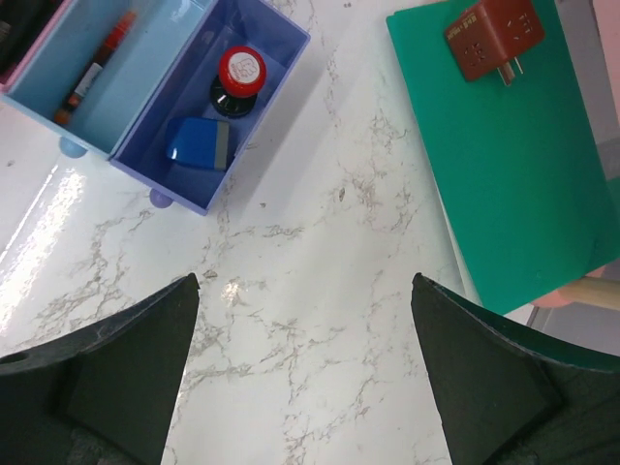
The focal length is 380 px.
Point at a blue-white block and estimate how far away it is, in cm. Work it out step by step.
Position in the image: (199, 145)
Opposite edges: (166, 140), (228, 145)
Size in pixels = √((228 - 166)² + (145 - 140)²) = 62 px
Real size ≈ 5.1 cm
Depth = focal length · real size / size in pixels = 380 · 5.1 / 62 = 31.3 cm
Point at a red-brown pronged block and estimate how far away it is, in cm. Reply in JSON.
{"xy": [493, 37], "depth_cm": 32.7}
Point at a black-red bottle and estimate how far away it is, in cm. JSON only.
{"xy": [239, 77], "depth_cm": 29.3}
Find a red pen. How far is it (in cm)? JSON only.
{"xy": [92, 71], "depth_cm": 31.4}
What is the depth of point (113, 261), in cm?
33.2
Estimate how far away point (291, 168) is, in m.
0.371
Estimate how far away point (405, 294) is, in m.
0.406
